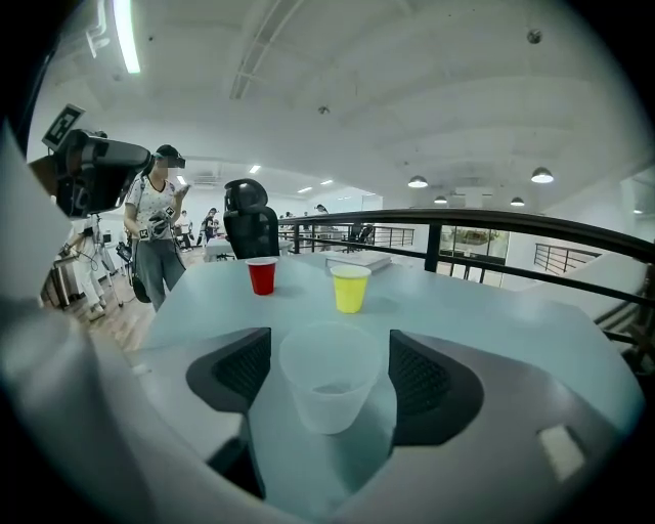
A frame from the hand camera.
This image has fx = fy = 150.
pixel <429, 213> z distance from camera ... 67.2 cm
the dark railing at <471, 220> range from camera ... 54.1 cm
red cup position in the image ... <263, 275>
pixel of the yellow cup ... <350, 288>
